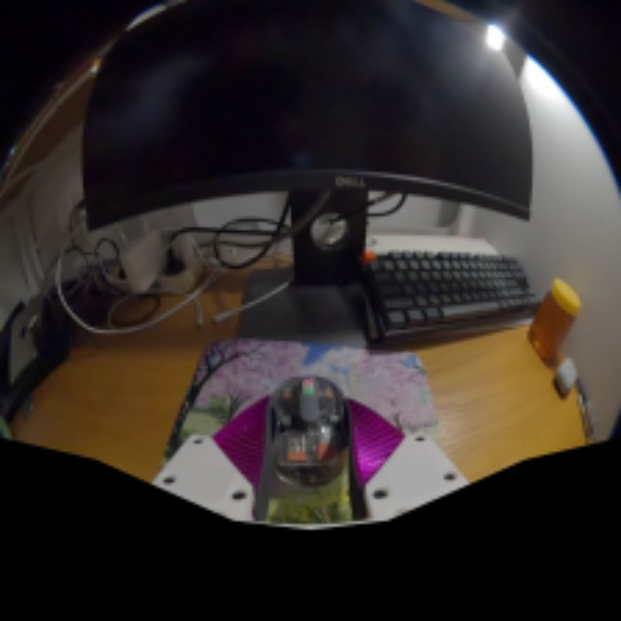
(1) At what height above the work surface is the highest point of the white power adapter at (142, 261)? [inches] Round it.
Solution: about 4 in
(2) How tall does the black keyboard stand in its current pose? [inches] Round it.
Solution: about 3 in
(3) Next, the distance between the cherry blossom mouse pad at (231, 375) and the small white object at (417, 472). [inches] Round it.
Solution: about 9 in
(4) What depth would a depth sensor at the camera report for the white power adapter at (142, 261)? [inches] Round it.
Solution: about 13 in
